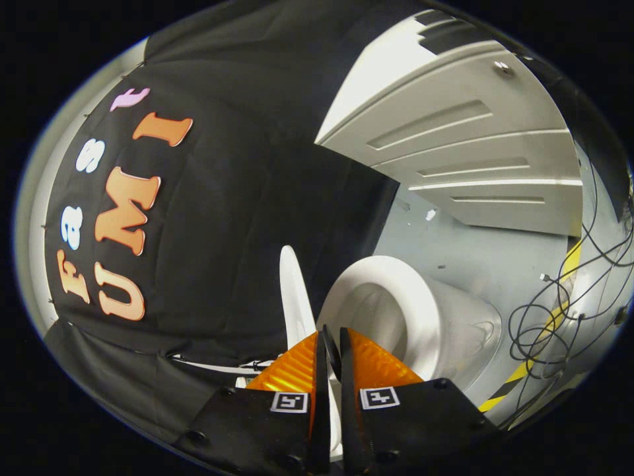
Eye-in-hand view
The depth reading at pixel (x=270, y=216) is 1.05 metres.
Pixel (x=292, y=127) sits 0.98 metres from the camera.
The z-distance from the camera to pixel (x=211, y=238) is 0.95 metres.
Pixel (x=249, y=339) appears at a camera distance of 1.18 metres.
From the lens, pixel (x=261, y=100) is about 0.88 metres away.
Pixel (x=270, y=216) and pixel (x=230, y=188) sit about 0.25 metres from each other.
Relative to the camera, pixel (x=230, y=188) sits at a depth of 0.94 metres.
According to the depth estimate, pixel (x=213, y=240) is 0.96 metres from the camera.
